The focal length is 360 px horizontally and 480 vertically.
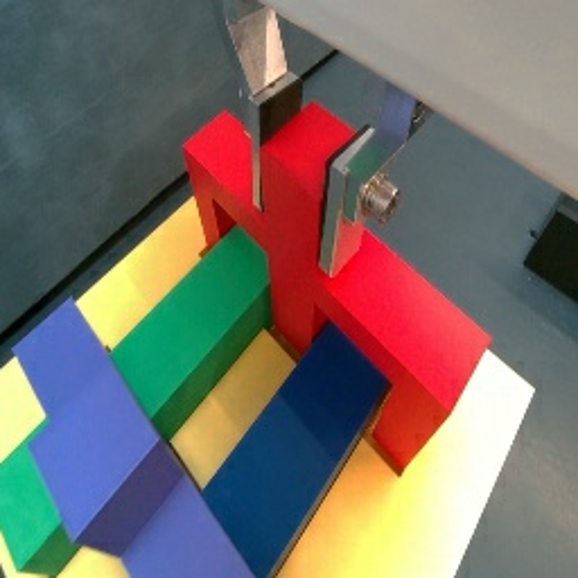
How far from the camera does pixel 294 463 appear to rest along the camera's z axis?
15.2cm

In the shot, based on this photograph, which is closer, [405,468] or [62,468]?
[62,468]

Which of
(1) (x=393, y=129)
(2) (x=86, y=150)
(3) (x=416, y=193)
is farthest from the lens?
(3) (x=416, y=193)

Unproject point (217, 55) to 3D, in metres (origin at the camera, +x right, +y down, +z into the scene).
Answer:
(-0.065, -0.180, 0.358)

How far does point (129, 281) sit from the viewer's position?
0.231m

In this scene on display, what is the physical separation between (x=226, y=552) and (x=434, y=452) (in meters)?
0.112

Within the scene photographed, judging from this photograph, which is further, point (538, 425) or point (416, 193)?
point (416, 193)

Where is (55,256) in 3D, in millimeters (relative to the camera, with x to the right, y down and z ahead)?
(-188, -22, 290)

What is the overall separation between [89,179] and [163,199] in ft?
0.213

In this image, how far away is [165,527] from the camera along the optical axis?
0.428 ft

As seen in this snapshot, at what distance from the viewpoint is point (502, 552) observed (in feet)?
0.679

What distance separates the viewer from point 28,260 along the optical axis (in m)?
0.280

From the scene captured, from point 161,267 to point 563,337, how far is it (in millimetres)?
298

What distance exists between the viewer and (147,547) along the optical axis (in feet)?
0.419

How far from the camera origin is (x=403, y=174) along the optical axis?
1.134 feet

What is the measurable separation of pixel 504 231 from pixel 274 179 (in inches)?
10.57

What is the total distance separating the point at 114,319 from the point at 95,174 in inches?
5.33

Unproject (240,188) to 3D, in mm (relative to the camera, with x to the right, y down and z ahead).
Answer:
(-20, -37, 168)

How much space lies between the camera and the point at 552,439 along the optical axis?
23.4cm

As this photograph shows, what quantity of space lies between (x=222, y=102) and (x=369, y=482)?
0.306 metres

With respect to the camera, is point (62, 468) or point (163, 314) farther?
point (163, 314)

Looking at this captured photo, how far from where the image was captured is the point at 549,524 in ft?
0.696

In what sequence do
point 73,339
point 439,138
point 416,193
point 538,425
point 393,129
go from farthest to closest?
point 439,138
point 416,193
point 538,425
point 73,339
point 393,129
